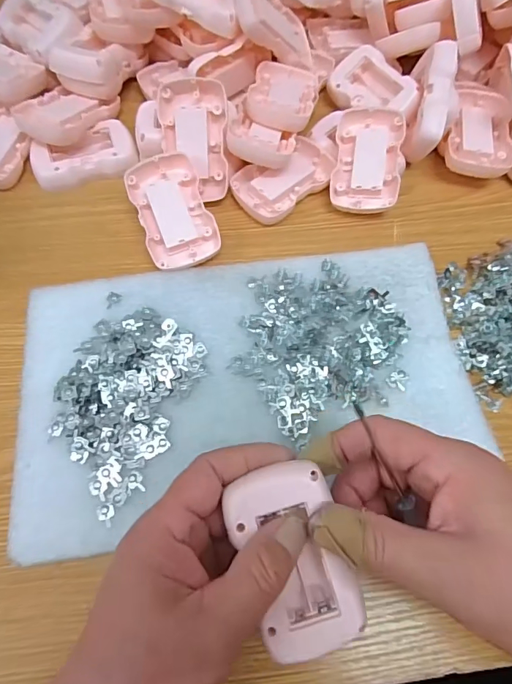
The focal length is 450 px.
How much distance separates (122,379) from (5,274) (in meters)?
0.144

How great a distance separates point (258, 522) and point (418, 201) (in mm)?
303

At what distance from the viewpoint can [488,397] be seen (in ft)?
1.045

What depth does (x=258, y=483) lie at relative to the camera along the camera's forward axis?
213mm

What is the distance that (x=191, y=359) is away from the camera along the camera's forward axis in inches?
12.16

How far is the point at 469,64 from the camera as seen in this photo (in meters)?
0.452

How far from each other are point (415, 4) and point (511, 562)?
1.523 ft

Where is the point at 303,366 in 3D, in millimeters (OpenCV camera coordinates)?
(33, 17, 307)

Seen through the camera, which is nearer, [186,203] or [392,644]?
[392,644]

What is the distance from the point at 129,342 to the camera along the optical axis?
31.0cm

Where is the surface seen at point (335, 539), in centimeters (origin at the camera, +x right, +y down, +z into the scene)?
(3.5, 8.6, 19.4)

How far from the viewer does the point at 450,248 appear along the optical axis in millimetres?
370

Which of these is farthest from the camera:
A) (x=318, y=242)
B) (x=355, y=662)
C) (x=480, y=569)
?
(x=318, y=242)

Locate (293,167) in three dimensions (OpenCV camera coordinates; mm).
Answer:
(32, -149, 382)

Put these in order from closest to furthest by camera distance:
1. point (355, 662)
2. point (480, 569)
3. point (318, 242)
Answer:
1. point (480, 569)
2. point (355, 662)
3. point (318, 242)

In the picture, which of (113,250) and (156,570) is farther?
(113,250)

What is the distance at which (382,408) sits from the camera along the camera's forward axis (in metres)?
0.300

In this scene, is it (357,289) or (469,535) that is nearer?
(469,535)

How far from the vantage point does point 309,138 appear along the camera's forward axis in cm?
39.2

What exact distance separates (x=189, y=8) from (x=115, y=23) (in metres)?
0.071

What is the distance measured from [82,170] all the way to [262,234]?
16.1 centimetres

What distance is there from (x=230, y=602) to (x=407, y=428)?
0.360 feet

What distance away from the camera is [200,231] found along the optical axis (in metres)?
0.345
